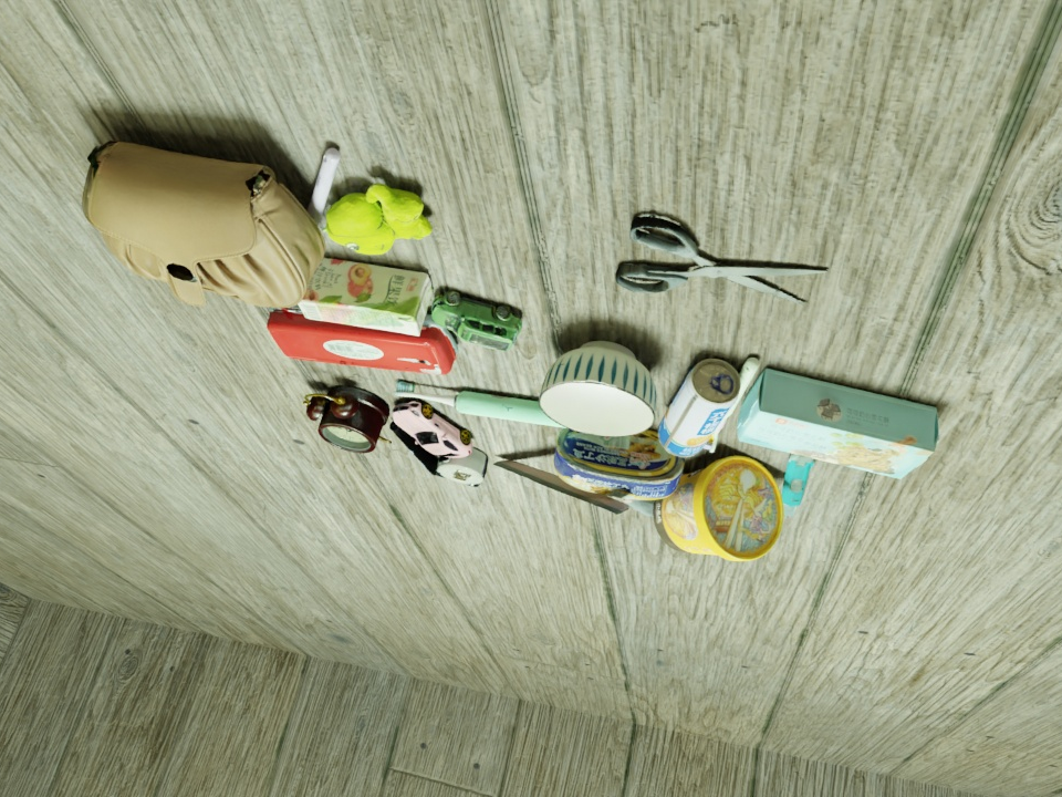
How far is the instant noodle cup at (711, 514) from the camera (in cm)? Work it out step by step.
Edge pixels: (655, 510), (783, 509)
Real size across the view ≈ 15.1 cm
Size in the image = √((783 - 655)² + (510 - 509)²) = 128 px
Focal length ≈ 1020 px
Depth = focal length × real size / size in the image = 1020 × 15.1 / 128 = 120.3 cm
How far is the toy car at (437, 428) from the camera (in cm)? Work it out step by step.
Edge pixels: (394, 403), (470, 454)
Real size across the view ≈ 11.5 cm
Size in the image = √((470 - 394)² + (454 - 403)²) = 92 px
Depth = focal length × real size / size in the image = 1020 × 11.5 / 92 = 127.5 cm
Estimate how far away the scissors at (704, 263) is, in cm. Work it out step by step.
Edge pixels: (636, 213), (826, 271)
Real size across the view ≈ 16.6 cm
Size in the image = √((826 - 636)² + (271 - 213)²) = 199 px
Depth = focal length × real size / size in the image = 1020 × 16.6 / 199 = 85.1 cm
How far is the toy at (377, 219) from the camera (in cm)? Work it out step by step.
Edge pixels: (323, 226), (431, 226)
Real size across the view ≈ 9.4 cm
Size in the image = 431 - 323 = 108 px
Depth = focal length × real size / size in the image = 1020 × 9.4 / 108 = 88.8 cm
